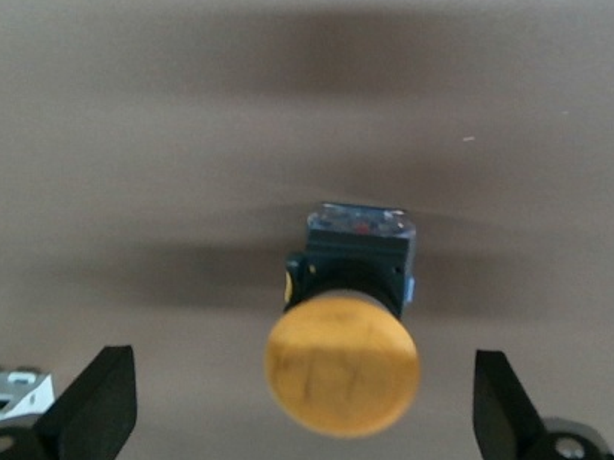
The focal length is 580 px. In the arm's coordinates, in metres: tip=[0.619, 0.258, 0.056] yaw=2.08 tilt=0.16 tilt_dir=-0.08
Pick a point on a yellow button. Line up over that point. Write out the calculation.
Yellow button: at (342, 365)
Spot straight below the gripper: (310, 365)
Error right in the picture ≈ 0.012 m
Error up in the picture ≈ 0.015 m
Picture right, in the arm's axes = (cos(yaw), sin(yaw)) = (cos(2.08), sin(2.08)) = (-0.487, 0.873)
Picture up, in the arm's axes = (-sin(yaw), cos(yaw)) = (-0.873, -0.487)
Move = error right · picture right + error up · picture up = 0.012 · (-0.487, 0.873) + 0.015 · (-0.873, -0.487) = (-0.019, 0.003) m
Goal = tip + move = (0.619, 0.258) + (-0.019, 0.003) = (0.600, 0.261) m
Distance to move = √((-0.019)² + 0.003²) = 0.019 m
Lined up already (within 0.02 m)? 0.019 < 0.02, so yes
